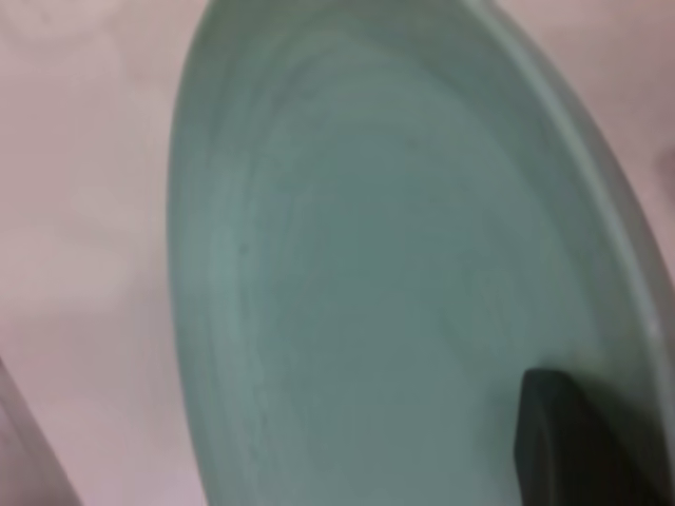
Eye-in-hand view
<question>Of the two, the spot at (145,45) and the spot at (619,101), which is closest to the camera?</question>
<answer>The spot at (619,101).</answer>
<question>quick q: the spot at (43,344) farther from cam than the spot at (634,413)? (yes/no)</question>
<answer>Yes.</answer>
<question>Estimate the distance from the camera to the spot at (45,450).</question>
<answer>Approx. 13.5 in.</answer>
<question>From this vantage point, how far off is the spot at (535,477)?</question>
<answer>Approx. 4.4 in.</answer>
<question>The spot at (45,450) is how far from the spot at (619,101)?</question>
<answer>Approx. 13.7 in.</answer>
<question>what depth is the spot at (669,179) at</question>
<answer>Approx. 12.2 in.</answer>
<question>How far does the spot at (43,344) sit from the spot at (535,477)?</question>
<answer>Approx. 12.5 in.</answer>
